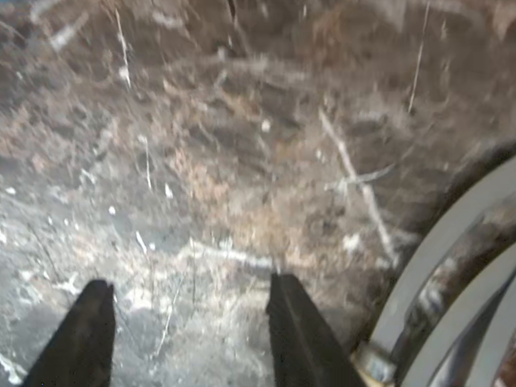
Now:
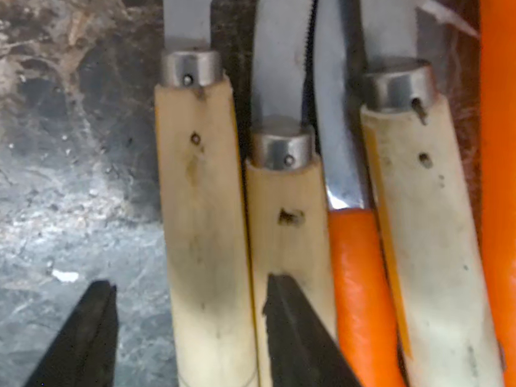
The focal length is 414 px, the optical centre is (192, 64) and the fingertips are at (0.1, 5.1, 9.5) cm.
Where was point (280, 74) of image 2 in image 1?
[416, 385]
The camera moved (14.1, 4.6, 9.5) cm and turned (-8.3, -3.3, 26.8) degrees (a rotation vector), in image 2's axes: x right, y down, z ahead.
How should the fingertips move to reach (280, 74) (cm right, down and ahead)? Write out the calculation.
Match in image 1: (416, 385)
Lens distortion: small
With the camera's turn undone = (416, 385) rotated by (8.3, 3.3, -26.8) degrees = (533, 180)
Shift in x = 533 - 280 = 253 px
Pixels from centre = 533 - 192 = 341 px
Depth = (focal length × move right - pixels from centre × move ahead) / shift = (414 × 14.1 - 341 × 9.5) / 253 = (5837.4 - 3239.5) / 253 = 2597.9 / 253 = 10.3 cm
Right of the camera = (x - centre x) × depth / focal length = (280 - 192) × 10.3 / 414 = 2.2 cm
Down from the camera = (y - centre y) × depth / focal length = (74 - 64) × 10.3 / 414 = 0.2 cm
Offset = (right, down, depth) - fingertips = (2.2, 0.2, 10.3) - (0.1, 5.1, 9.5) = (2.1, -4.9, 0.8) cm
Would the fingertips close on that exact spot? no
